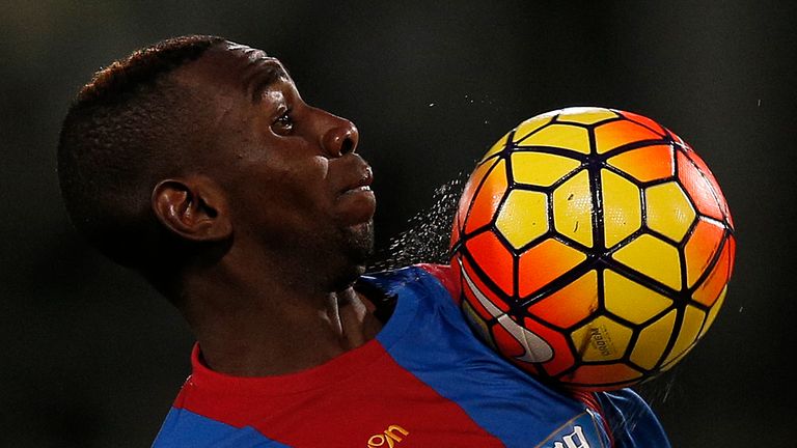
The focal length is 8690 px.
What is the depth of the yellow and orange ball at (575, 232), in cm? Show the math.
Edges: (450, 248), (735, 248)
Physical size ~ 20.6 cm
Apparent size = 735 - 450 = 285 px
Distance = focal length * physical size / apparent size = 8690 * 20.6 / 285 = 628.1 cm
